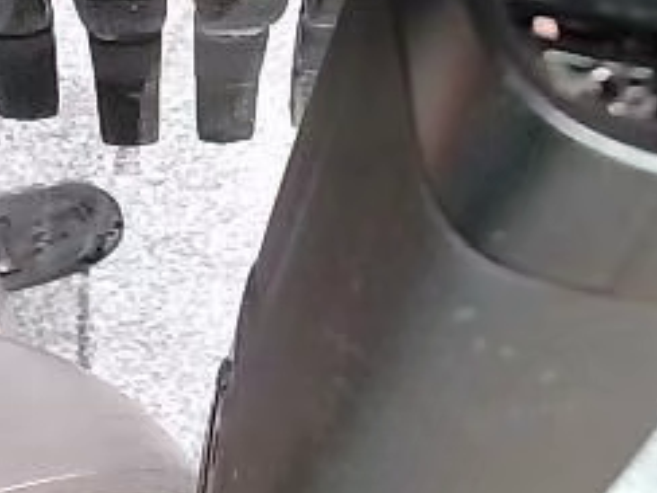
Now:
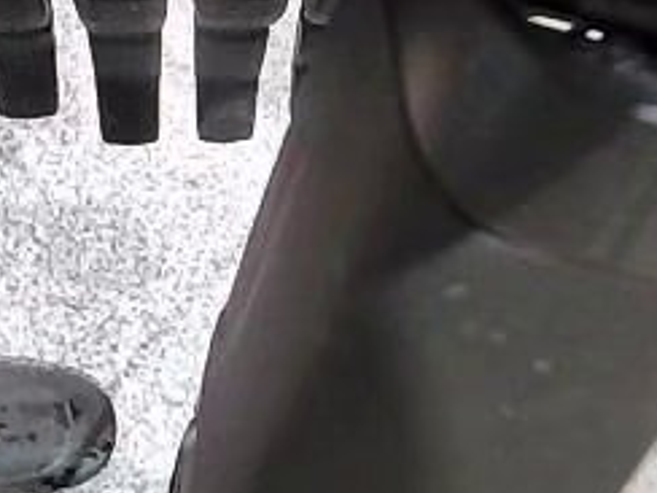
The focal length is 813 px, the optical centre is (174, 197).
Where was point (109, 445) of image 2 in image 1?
[119, 224]
